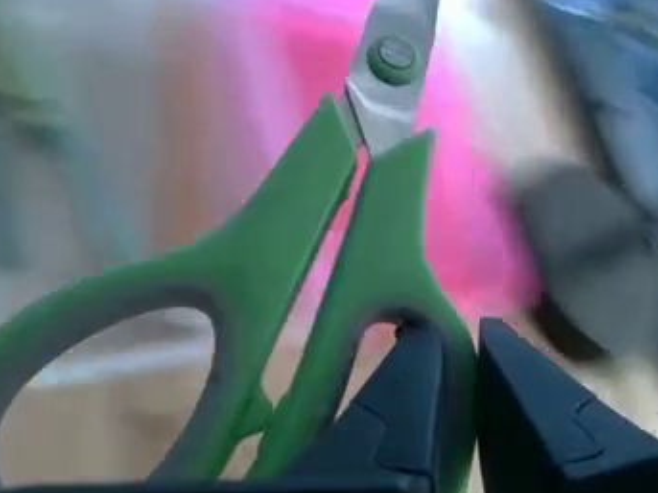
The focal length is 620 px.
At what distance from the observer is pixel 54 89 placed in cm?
28.0

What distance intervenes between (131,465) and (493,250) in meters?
0.224

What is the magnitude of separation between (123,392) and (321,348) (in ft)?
0.551

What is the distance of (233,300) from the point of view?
103 mm

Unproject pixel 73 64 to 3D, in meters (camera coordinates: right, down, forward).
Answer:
(-0.113, -0.081, 0.290)

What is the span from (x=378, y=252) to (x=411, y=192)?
0.040 ft

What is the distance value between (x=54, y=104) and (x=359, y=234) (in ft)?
0.719

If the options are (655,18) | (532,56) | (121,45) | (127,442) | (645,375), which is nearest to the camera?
(127,442)

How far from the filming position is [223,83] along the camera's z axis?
0.332 metres

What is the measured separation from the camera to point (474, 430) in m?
0.091

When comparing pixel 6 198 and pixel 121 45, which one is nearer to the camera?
pixel 6 198

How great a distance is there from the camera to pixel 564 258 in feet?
1.320

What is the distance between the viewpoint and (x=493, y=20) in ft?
1.793

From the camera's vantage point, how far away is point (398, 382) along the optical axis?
3.13 inches

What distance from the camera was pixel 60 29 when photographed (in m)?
0.294

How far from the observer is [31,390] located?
227 mm

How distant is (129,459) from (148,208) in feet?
0.343

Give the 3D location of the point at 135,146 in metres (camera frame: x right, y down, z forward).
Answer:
(-0.086, -0.045, 0.290)

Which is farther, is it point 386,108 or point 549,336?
point 549,336

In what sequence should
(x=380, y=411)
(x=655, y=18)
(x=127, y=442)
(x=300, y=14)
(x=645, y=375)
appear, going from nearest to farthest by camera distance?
(x=380, y=411)
(x=127, y=442)
(x=300, y=14)
(x=645, y=375)
(x=655, y=18)

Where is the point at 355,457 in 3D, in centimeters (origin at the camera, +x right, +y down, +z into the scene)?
(0.3, 2.1, 6.2)

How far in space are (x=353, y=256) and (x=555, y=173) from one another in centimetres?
38.2

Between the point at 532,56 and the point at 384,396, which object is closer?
the point at 384,396
